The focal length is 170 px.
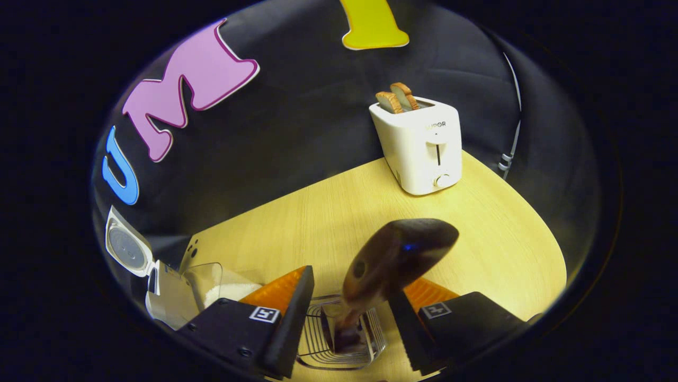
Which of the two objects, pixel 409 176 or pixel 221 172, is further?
pixel 221 172

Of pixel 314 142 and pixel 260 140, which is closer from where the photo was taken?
pixel 260 140

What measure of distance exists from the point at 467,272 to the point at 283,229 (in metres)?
0.374

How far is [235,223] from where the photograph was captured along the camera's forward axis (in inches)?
19.11

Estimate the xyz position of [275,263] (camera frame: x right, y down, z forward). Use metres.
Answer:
(-0.131, 0.155, 0.305)

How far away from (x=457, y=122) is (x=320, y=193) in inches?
13.60

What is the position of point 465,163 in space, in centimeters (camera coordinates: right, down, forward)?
(27.8, -8.2, 29.8)

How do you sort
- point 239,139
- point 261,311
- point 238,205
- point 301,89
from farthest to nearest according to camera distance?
point 238,205 → point 239,139 → point 301,89 → point 261,311

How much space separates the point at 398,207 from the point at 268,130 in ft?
1.016

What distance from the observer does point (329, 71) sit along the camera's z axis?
0.776ft

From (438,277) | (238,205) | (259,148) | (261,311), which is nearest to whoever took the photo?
(261,311)

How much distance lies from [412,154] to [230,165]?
38.7cm

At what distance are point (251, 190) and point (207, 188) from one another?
137mm

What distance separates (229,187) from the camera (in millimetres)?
394

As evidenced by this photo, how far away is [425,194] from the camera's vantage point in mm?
278

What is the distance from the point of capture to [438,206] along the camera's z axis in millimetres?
259

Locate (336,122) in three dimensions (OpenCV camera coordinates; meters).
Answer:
(-0.009, -0.177, 0.333)

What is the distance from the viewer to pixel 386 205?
0.313m

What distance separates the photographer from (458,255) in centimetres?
18.4

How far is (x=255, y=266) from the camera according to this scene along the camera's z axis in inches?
12.59

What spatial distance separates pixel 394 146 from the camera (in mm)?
247

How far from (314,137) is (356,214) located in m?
0.206
